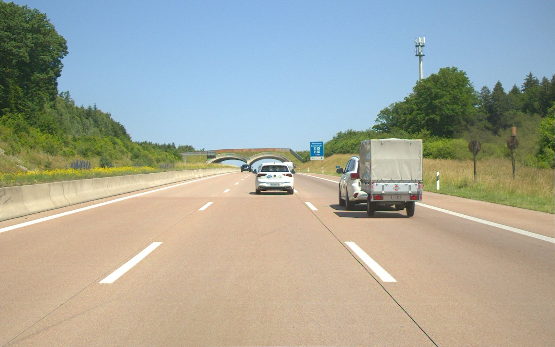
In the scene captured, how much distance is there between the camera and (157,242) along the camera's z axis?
60.2 feet

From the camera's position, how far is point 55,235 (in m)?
19.8

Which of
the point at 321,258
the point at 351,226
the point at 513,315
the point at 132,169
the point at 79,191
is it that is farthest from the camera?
the point at 132,169

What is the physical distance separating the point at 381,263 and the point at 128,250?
14.9 feet

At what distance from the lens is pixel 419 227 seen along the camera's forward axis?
74.3ft

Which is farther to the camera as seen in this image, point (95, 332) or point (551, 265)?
point (551, 265)

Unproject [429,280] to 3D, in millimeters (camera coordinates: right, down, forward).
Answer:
(1973, 1406, 12735)

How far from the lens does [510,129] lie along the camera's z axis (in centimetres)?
5154

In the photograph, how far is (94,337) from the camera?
859cm

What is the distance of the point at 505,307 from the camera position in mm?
10348

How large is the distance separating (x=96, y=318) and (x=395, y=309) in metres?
3.07

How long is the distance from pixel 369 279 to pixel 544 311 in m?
3.10

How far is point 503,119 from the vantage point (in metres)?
51.6

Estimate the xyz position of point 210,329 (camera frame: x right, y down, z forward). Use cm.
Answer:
(-59, 144, 898)

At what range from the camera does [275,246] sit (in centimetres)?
1751

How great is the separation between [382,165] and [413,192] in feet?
3.29

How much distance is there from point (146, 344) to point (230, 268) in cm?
576

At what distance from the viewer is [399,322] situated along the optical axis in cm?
940

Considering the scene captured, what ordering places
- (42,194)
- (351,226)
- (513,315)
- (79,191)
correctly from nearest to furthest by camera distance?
(513,315) < (351,226) < (42,194) < (79,191)

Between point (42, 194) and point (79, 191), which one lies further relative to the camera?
point (79, 191)

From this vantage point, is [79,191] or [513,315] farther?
[79,191]

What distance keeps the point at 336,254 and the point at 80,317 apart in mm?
6910

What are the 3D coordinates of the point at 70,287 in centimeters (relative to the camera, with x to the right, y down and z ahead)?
(-245, 140, 1182)
